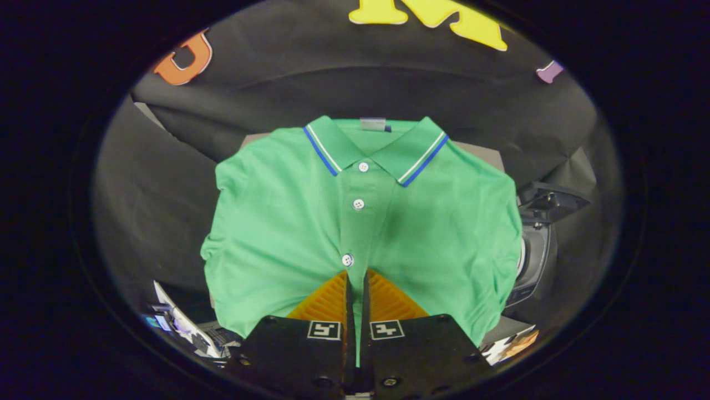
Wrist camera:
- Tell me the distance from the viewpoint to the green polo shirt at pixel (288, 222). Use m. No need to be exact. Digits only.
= 0.16
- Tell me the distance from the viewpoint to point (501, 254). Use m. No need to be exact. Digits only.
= 0.13
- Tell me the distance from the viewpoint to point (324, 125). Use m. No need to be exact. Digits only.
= 0.20
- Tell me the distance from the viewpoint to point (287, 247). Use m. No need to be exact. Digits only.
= 0.15
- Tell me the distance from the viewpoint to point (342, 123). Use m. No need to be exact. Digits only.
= 0.20
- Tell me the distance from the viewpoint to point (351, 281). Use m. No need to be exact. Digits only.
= 0.13
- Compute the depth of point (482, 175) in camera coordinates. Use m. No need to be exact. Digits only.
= 0.16
